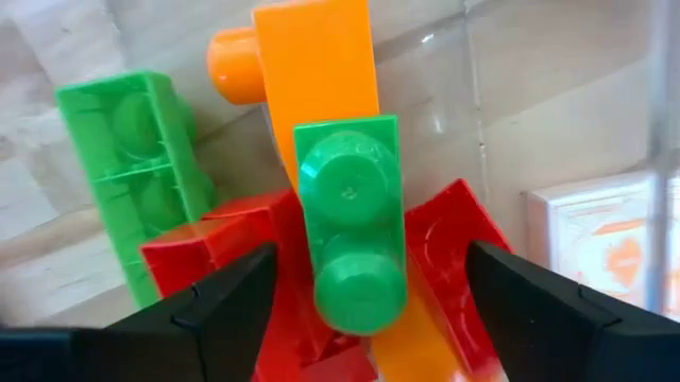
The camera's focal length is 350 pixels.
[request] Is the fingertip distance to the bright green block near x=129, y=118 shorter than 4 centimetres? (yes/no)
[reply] No.
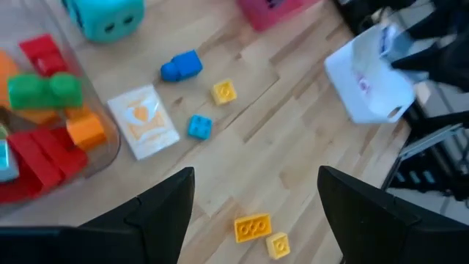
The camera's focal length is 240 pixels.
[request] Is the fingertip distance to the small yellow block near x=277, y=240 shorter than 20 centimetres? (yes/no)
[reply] No.
